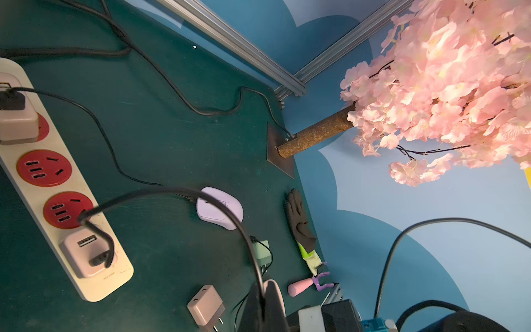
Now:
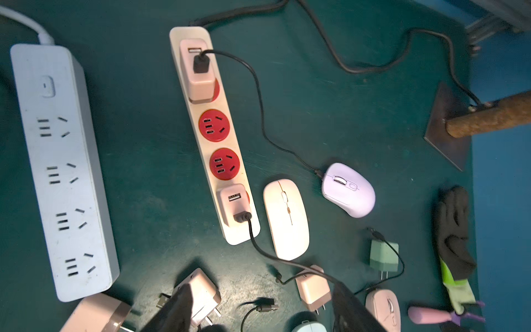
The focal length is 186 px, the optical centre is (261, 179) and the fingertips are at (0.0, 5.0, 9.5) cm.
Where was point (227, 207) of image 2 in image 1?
[78, 255]
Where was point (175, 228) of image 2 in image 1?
out of view
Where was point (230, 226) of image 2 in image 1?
[87, 276]
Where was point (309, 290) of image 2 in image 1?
[202, 312]
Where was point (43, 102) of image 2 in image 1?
out of view
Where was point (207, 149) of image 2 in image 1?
[37, 197]
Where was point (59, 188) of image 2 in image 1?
out of view
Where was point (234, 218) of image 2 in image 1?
[91, 264]
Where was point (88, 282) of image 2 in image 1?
out of view
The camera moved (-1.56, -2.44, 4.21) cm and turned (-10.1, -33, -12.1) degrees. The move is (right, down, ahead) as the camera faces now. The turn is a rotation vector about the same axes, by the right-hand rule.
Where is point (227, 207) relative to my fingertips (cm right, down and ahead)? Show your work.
In image 1: (78, 255)
Lens distortion: small, but non-square pixels can throw off triangulation
Estimated depth ≈ 18.0 cm
Right of the camera ≈ -3.3 cm
Down from the camera ≈ 2.5 cm
Offset = (right, down, depth) − fingertips = (-3.3, 2.5, 18.0) − (0.0, 5.0, 9.5) = (-3.3, -2.5, 8.5) cm
Is that point where the fingertips would close? no
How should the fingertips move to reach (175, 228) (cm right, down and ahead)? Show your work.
In image 1: out of view, so can't triangulate
Estimated depth ≈ 23.2 cm
Right of the camera ≈ -10.8 cm
Down from the camera ≈ 5.6 cm
Offset = (right, down, depth) − fingertips = (-10.8, 5.6, 23.2) − (0.0, 5.0, 9.5) = (-10.8, 0.6, 13.7) cm
Is that point where the fingertips would close? no
